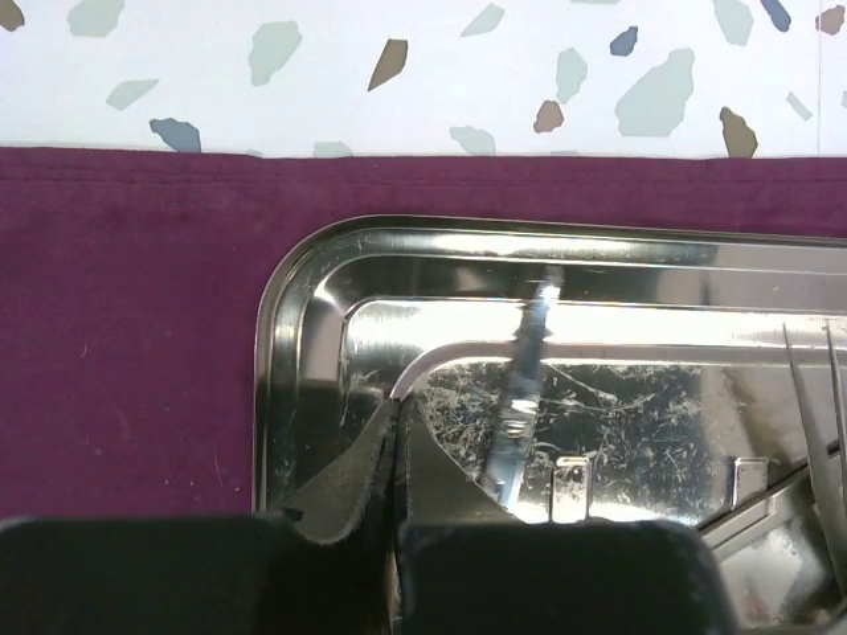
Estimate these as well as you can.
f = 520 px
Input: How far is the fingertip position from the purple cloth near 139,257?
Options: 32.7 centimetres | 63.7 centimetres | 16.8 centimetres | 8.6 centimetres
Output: 8.6 centimetres
